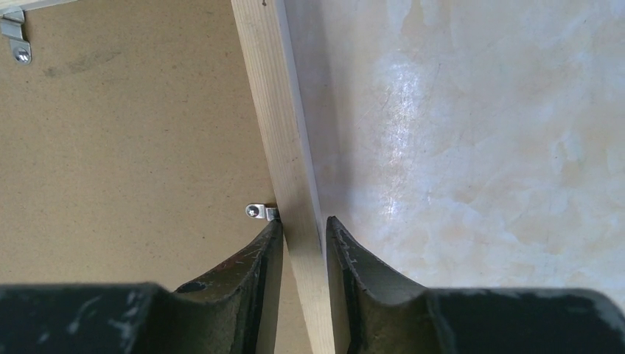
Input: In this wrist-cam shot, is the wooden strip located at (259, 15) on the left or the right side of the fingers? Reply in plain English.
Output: From what I can see, left.
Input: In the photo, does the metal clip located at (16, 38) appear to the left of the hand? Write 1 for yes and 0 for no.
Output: 1
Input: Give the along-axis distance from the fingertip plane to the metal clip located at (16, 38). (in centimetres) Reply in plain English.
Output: About 4.0 centimeters.
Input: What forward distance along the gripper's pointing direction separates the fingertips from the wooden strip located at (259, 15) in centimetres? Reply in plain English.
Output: 3.0 centimeters.
